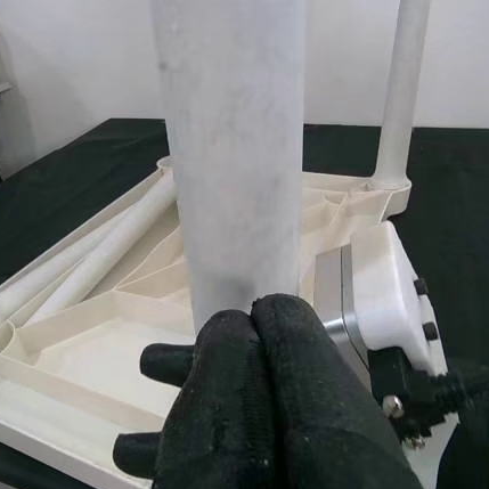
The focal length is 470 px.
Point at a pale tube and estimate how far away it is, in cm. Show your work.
Pixel: (391, 177)
Edges: (387, 92), (417, 96)
Size in the image = √((417 - 387)² + (96 - 92)²) = 30 px
Physical size ≈ 3.5 cm
Distance from the camera = focal length × physical size / size in the image = 470 × 3.5 / 30 = 54.8 cm
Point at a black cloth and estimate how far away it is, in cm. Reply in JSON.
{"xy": [466, 230], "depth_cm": 53.8}
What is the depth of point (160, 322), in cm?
44.9
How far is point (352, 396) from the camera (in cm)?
6.3
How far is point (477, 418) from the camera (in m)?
0.185
